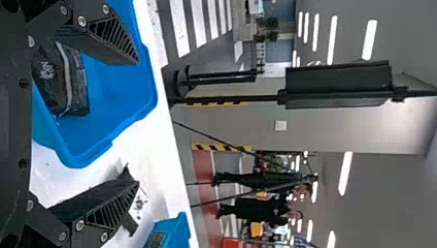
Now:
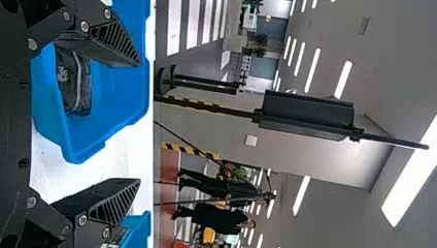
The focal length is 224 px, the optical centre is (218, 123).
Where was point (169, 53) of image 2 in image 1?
[181, 54]
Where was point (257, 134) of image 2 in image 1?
[285, 117]
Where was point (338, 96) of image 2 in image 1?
[368, 58]
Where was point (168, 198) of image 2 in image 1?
[208, 198]
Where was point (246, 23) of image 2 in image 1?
[253, 9]
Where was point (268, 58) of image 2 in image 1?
[282, 40]
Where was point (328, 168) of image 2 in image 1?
[371, 139]
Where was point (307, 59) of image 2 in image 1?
[324, 30]
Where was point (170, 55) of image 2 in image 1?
[182, 56]
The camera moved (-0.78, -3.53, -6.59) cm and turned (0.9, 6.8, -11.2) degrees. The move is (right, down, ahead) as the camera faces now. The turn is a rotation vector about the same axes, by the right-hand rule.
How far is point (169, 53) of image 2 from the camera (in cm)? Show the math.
In image 1: (181, 54)
Lens distortion: small
Corrected for the turn = (181, 54) rotated by (-0.9, -6.8, 11.2) degrees = (168, 48)
Shift in y = 48 - 53 = -5 px, too small to triangulate
Depth by eye ≈ 274.9 cm
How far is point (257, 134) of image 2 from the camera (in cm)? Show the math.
In image 1: (285, 117)
Lens distortion: small
Corrected for the turn = (285, 117) rotated by (-0.9, -6.8, 11.2) degrees = (257, 131)
Shift in y = 131 - 134 = -3 px, too small to triangulate
Depth by eye ≈ 270.3 cm
